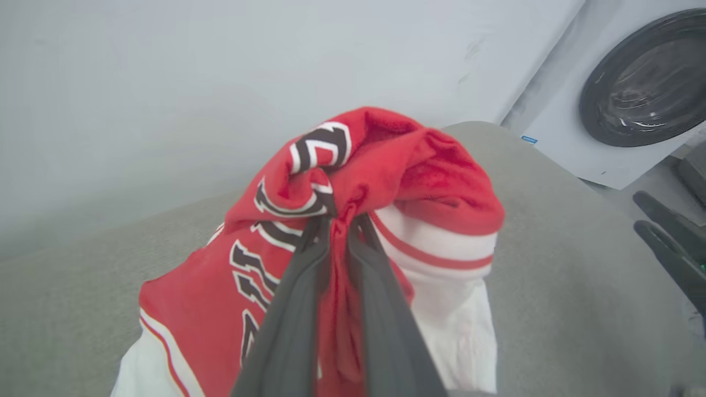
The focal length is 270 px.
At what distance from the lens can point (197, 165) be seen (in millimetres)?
465

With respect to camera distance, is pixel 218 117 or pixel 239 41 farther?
pixel 218 117

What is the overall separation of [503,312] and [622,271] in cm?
27.4

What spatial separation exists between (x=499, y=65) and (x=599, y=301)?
607 millimetres

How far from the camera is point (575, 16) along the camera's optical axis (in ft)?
2.432

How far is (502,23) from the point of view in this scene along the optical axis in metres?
0.605

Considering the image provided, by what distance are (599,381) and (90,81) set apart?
27.20 inches

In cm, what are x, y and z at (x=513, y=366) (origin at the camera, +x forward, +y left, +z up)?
(27.2, -16.8, -18.4)

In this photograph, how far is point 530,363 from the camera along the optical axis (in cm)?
27.9

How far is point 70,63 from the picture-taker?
287mm

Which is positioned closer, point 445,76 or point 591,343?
point 591,343

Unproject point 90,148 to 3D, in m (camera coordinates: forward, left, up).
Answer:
(0.360, 0.362, 0.059)

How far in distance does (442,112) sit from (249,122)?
0.501 metres

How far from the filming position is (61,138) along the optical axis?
33.2 cm

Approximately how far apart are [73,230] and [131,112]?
0.816ft

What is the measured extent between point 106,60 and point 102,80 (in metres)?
0.027

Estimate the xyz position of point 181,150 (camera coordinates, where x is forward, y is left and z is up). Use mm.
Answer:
(431, 275, 65)

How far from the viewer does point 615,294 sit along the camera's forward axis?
37.4 centimetres

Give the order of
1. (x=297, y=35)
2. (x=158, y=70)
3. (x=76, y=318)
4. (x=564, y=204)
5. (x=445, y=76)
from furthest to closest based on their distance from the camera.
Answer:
(x=445, y=76) > (x=564, y=204) > (x=297, y=35) > (x=158, y=70) > (x=76, y=318)

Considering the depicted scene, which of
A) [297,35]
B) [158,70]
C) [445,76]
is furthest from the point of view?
[445,76]

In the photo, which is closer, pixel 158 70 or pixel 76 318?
pixel 76 318

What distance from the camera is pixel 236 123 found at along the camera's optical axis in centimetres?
44.6

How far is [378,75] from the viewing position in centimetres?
52.6
